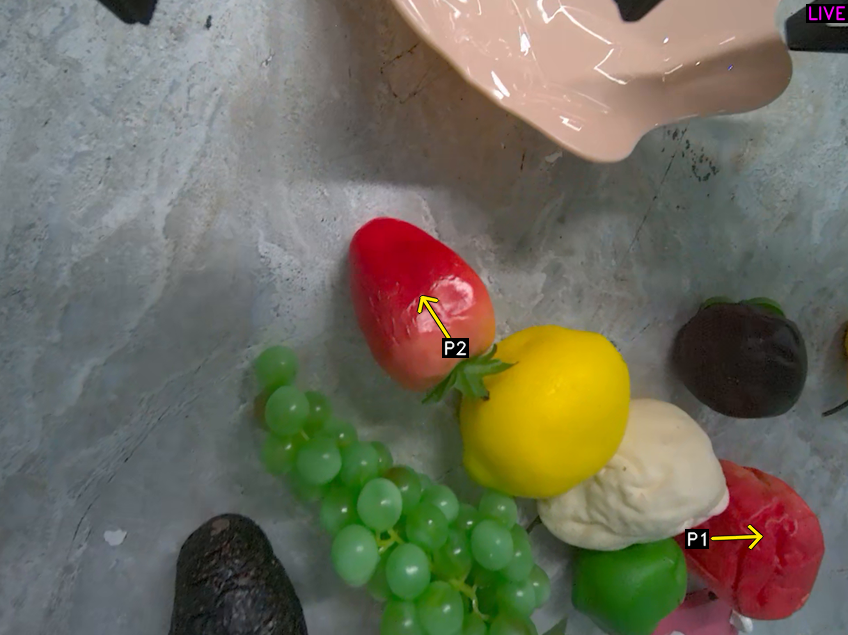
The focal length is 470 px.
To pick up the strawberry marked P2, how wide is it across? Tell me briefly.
Around 5.6 cm across.
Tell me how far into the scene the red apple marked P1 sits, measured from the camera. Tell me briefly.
Its depth is about 25.2 cm.
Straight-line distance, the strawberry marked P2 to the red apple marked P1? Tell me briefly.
23.2 cm or so.
